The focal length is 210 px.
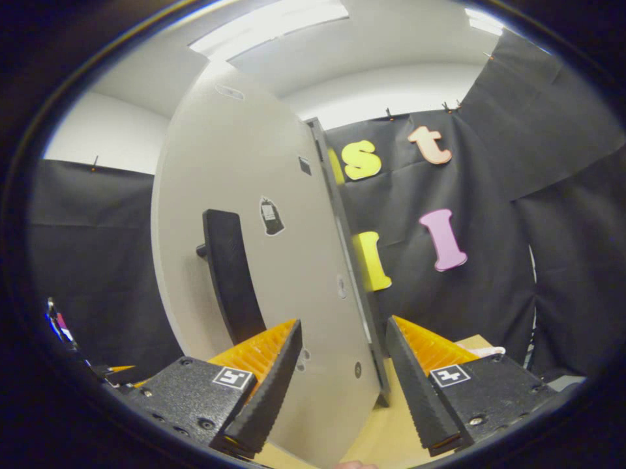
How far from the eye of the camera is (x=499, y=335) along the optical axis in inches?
26.51

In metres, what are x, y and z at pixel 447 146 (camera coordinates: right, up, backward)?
(0.717, 0.559, -0.880)

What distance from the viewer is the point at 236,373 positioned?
0.232 ft

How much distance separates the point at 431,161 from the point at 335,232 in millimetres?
857

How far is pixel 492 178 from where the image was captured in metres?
0.756

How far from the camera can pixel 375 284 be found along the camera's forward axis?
38.45 inches

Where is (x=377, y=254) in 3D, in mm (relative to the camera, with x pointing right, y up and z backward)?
(320, -112, -995)

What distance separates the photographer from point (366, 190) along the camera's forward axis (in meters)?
1.054

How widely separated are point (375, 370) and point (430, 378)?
47.2 cm

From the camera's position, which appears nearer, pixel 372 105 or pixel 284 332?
pixel 284 332

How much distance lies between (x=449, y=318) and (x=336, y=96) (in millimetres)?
1821

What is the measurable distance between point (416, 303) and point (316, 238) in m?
0.813

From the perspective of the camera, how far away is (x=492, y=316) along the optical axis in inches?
28.02

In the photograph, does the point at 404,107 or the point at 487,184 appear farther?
the point at 404,107

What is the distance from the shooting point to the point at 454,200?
850mm

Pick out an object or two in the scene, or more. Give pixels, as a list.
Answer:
- black bar handle [231, 277]

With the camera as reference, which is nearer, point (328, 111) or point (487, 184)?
point (487, 184)

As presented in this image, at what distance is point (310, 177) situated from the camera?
1.366ft
